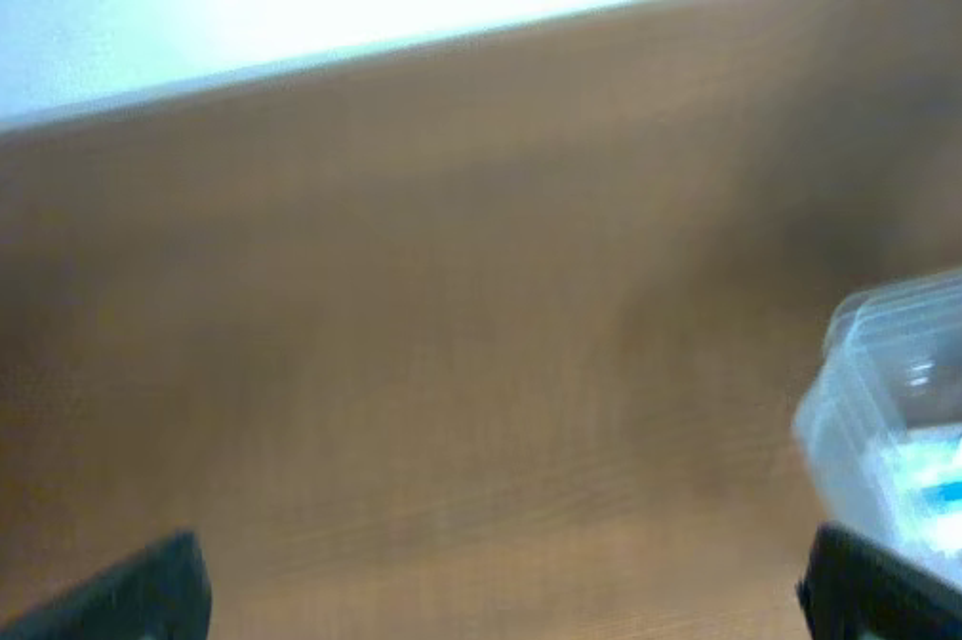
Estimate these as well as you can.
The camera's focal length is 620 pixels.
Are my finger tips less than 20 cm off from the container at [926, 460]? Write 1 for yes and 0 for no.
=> 0
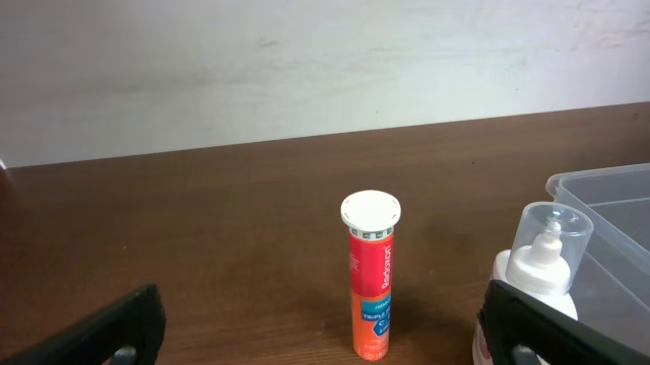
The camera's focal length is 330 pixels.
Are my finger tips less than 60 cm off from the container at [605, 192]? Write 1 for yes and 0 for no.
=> 1
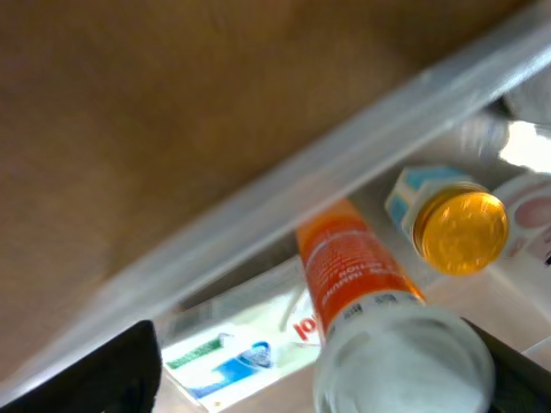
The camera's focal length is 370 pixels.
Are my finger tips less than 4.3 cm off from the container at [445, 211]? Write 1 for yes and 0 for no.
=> 0
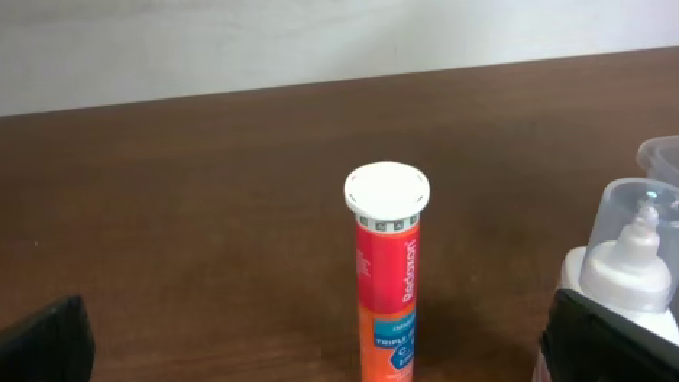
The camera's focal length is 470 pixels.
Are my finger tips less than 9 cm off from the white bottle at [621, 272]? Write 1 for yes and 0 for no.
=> 0
